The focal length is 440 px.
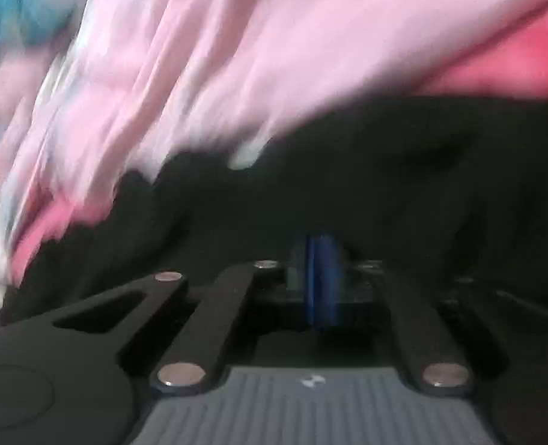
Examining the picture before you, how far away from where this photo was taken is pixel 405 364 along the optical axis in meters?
0.064

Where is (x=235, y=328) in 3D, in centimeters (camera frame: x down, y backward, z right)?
(1.9, -7.7, -0.7)

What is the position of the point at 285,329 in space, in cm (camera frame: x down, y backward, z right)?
(2.3, -9.4, 0.2)

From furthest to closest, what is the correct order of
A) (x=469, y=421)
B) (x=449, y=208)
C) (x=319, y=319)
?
1. (x=449, y=208)
2. (x=319, y=319)
3. (x=469, y=421)

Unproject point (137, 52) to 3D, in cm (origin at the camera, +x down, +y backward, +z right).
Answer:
(-16.4, -40.8, -14.0)

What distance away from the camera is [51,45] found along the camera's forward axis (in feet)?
2.518

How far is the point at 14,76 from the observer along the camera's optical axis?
0.820m

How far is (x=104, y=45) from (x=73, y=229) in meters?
0.216

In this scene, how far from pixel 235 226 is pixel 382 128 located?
0.261ft

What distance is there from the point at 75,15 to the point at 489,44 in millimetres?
762

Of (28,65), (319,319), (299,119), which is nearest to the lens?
(319,319)

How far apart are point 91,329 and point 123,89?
385mm

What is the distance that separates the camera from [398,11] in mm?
176

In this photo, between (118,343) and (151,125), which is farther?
(151,125)

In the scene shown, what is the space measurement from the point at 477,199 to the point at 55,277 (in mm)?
354

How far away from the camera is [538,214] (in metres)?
0.110

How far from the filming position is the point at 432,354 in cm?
6.5

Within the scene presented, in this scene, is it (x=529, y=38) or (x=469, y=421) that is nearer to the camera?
(x=469, y=421)

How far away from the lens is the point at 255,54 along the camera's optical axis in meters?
0.236

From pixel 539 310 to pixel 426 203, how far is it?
7.2 centimetres

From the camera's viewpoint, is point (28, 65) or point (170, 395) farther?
point (28, 65)

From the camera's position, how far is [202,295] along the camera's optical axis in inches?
3.50

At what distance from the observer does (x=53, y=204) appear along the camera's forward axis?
2.050ft
